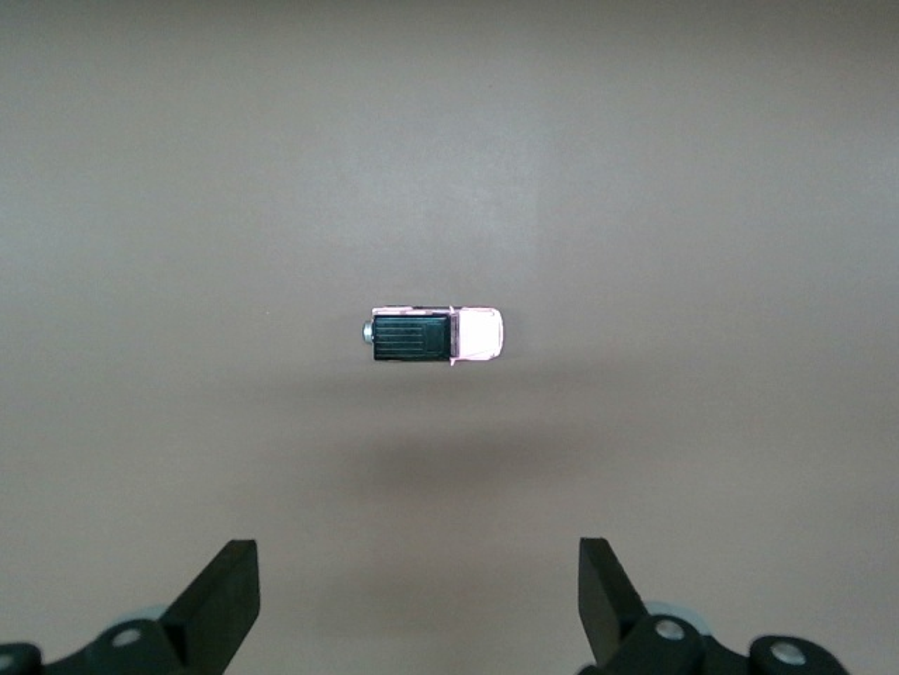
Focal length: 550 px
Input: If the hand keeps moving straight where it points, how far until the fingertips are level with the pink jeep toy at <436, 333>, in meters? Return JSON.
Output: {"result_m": 0.339}
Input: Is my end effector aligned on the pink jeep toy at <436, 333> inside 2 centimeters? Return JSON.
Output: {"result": false}
